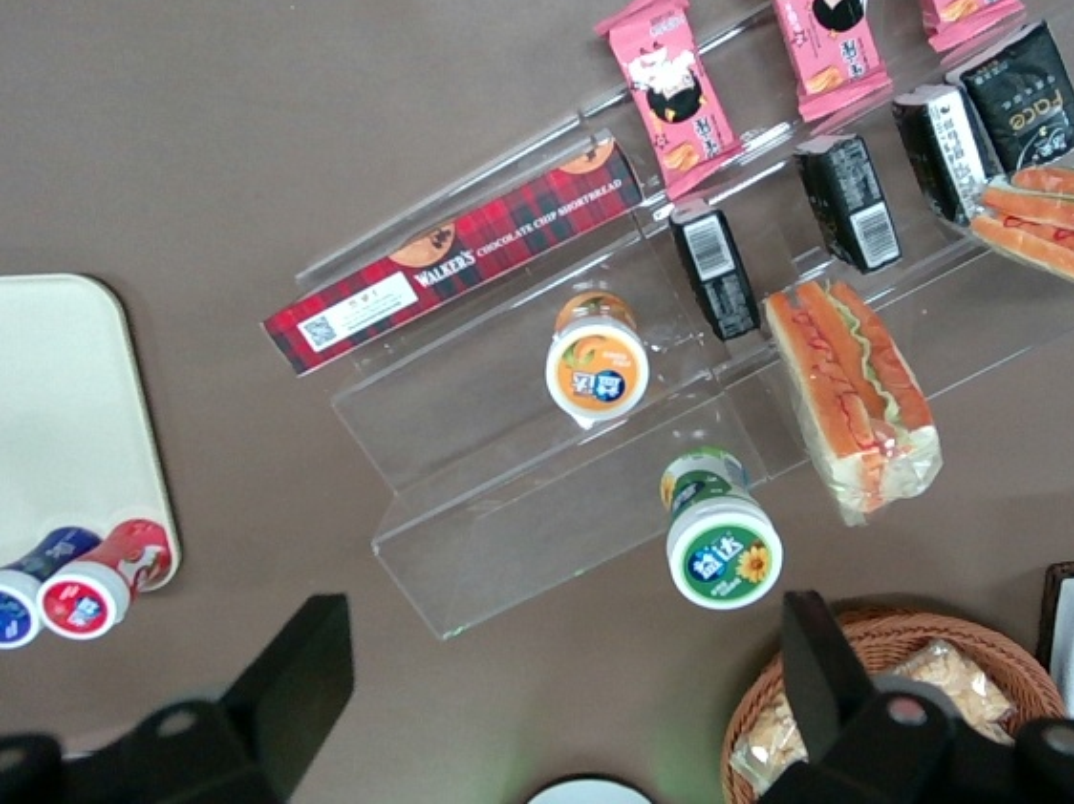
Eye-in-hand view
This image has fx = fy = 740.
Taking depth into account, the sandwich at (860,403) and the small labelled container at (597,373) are 5.3 inches apart.
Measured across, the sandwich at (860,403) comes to 2.1 inches.
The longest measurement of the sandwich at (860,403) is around 4.6 inches.
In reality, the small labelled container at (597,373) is 2.1 inches wide.
